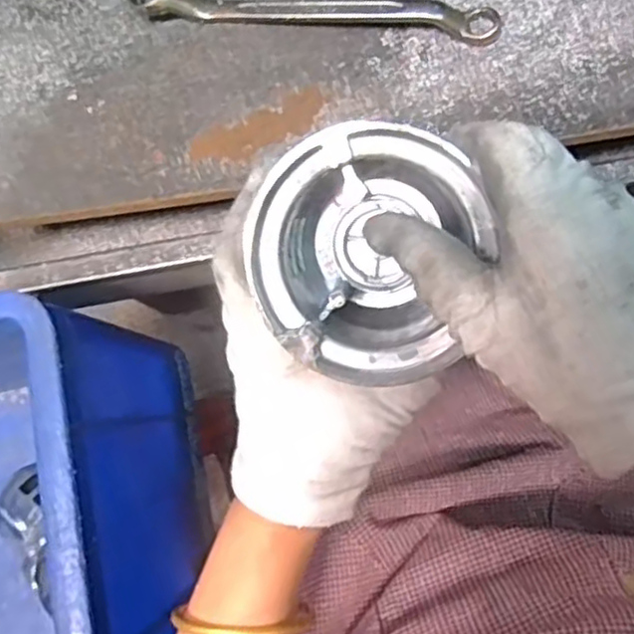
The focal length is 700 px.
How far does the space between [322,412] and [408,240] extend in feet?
0.251

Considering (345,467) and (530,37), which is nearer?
(345,467)

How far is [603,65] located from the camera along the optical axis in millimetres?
387

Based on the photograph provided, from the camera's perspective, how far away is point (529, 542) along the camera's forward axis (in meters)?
0.397

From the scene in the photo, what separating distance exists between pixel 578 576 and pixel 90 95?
1.240ft

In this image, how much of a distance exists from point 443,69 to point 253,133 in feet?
0.387

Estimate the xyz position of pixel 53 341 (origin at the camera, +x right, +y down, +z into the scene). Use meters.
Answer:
(-0.135, 0.011, 0.372)

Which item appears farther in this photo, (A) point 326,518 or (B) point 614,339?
(A) point 326,518

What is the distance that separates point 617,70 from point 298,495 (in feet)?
0.977

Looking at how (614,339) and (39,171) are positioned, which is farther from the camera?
(39,171)

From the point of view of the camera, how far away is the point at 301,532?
0.986ft

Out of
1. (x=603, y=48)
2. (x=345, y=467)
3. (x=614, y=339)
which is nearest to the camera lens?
(x=614, y=339)

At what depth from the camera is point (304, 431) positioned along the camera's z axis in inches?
11.00

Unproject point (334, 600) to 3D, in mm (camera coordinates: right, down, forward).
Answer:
(11, 159, 417)

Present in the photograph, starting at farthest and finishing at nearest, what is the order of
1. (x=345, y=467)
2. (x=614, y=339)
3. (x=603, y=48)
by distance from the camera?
1. (x=603, y=48)
2. (x=345, y=467)
3. (x=614, y=339)

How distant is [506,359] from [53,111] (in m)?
0.311

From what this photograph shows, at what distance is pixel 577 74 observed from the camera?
1.271 feet

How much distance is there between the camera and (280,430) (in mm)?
284

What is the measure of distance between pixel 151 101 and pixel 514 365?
0.280 metres

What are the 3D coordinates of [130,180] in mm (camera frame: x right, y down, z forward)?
(-106, -79, 399)

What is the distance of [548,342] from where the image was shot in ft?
0.708

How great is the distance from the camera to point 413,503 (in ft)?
1.446

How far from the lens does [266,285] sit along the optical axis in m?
0.269
